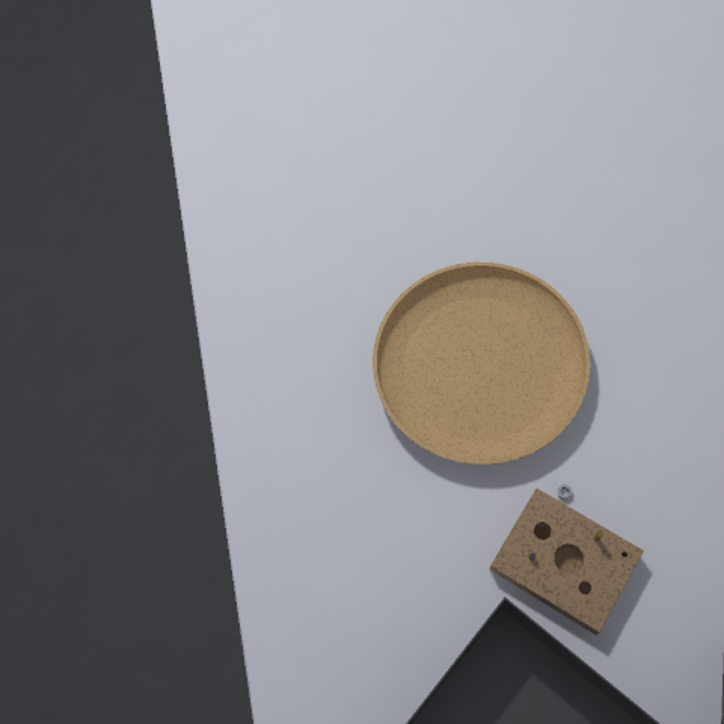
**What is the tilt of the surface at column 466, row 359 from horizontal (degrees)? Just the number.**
0

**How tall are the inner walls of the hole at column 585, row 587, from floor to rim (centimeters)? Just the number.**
1.5

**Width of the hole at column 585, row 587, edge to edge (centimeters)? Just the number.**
1.2

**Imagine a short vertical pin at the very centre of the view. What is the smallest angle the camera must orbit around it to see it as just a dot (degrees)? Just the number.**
22

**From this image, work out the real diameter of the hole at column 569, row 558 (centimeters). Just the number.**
2.8

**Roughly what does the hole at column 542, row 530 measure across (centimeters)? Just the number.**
1.7

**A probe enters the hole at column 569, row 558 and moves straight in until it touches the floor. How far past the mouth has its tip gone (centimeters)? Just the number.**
1.6

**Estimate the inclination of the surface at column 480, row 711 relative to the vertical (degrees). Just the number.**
90

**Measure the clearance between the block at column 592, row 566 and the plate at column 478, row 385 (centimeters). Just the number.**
3.2

